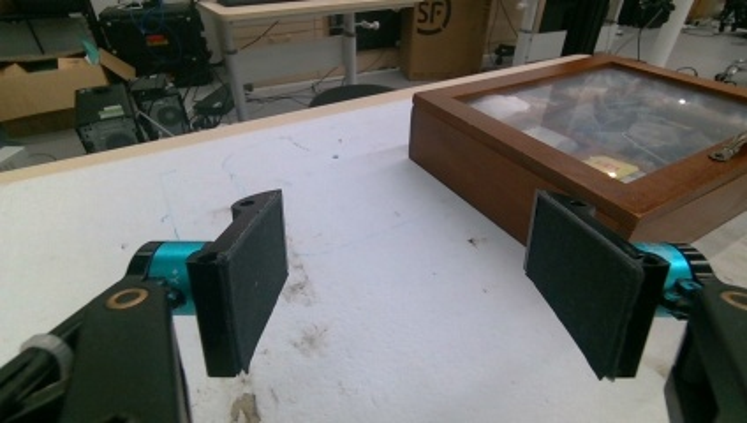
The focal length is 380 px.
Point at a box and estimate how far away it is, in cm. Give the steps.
Position in the image: (444, 25)
Opposite edges: (402, 40), (485, 40)
Span in pixels = 485 − 402 = 83 px
Actual span ≈ 59.6 cm
Depth = focal length × actual span ÷ span in pixels = 380 × 59.6 ÷ 83 = 272.9 cm
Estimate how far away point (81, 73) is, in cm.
193.1
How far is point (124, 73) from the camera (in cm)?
216.3
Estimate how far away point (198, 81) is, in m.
2.531
